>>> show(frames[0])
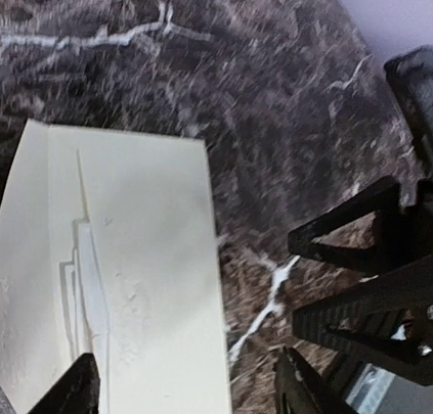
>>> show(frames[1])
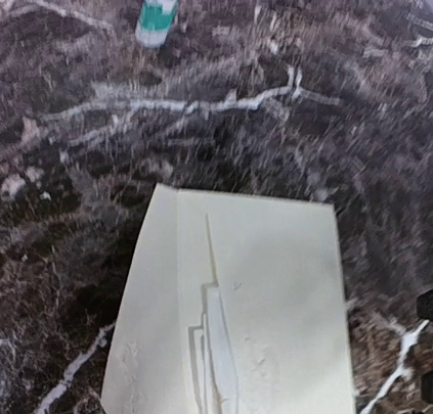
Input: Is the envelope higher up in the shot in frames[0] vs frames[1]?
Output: Yes.
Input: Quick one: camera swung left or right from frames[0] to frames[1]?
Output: Left.
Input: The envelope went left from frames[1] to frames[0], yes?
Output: Yes.
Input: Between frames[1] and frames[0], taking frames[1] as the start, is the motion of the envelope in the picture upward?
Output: Yes.
